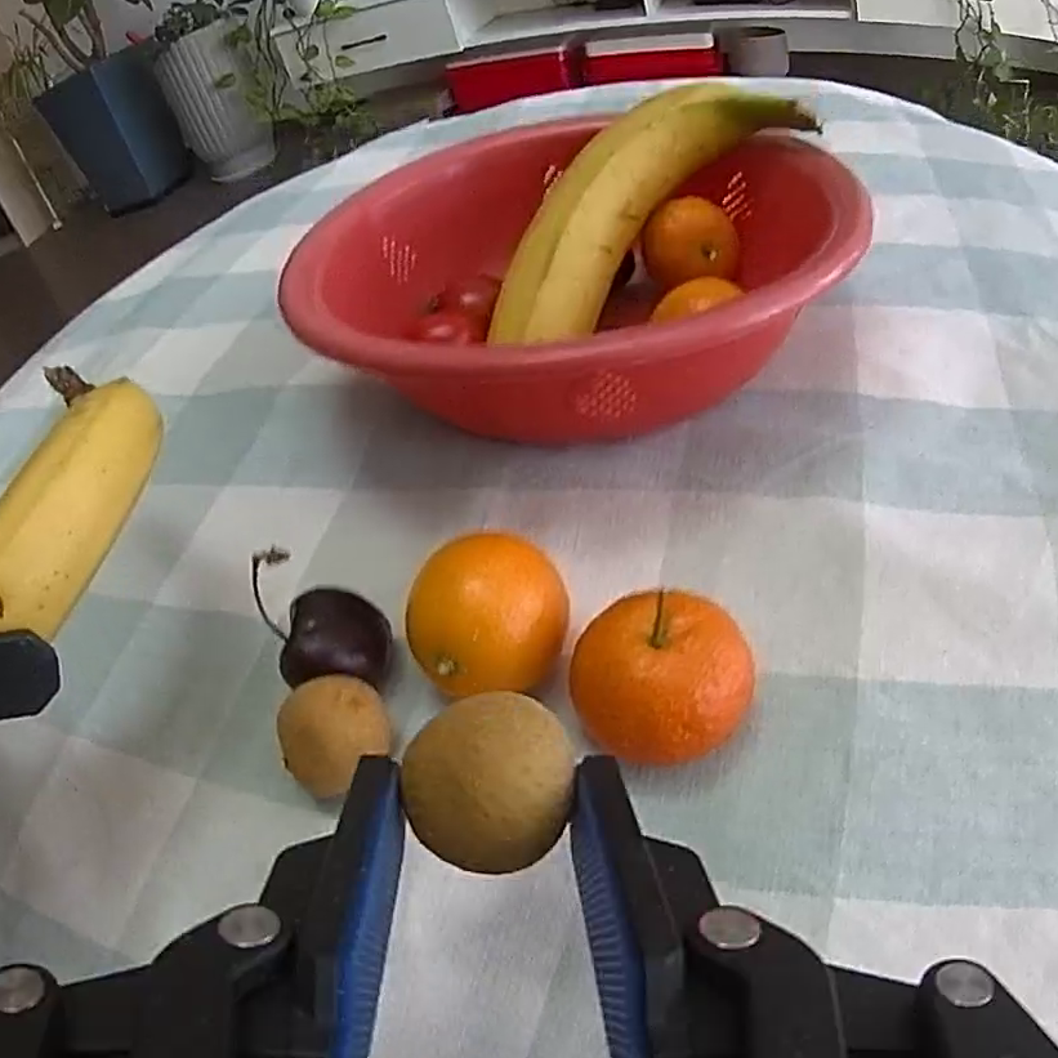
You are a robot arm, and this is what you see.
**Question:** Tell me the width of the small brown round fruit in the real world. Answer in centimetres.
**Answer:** Approximately 2.5 cm

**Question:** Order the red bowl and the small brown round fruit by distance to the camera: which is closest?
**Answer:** The small brown round fruit

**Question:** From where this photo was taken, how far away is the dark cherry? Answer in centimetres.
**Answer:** Approximately 19.3 cm

